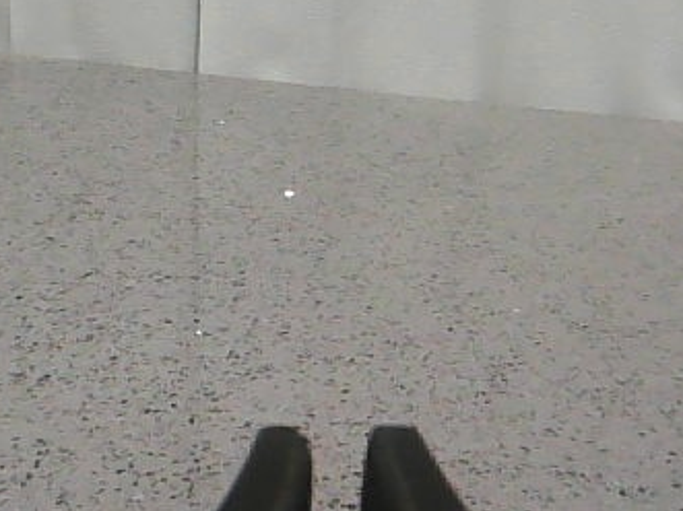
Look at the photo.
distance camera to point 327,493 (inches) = 10.6
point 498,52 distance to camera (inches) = 24.7
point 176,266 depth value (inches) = 15.2
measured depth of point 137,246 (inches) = 15.7
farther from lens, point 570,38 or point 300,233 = point 570,38
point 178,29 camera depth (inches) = 24.9
